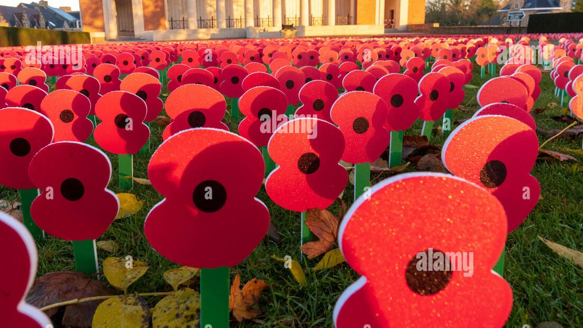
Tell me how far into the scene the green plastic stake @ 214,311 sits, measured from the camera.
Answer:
0.379 m.
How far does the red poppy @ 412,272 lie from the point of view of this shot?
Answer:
0.303 m.
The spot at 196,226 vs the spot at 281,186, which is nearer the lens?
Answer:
The spot at 196,226.
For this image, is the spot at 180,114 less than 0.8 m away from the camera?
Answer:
Yes.
